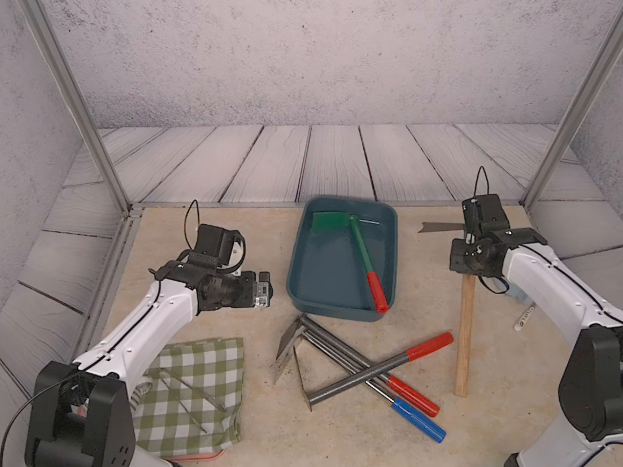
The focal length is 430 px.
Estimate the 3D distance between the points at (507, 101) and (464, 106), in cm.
10.0
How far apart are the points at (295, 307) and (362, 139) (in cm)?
46.8
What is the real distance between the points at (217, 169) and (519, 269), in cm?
82.8
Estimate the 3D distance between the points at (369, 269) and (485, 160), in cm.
47.5
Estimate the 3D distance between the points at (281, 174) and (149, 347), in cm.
76.3
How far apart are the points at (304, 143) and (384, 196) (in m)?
0.30
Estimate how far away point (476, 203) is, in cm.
73.2
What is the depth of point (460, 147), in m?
1.13
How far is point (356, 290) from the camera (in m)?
1.11
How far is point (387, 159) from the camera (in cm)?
116.2
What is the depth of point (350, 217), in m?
1.17
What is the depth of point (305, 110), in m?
1.05
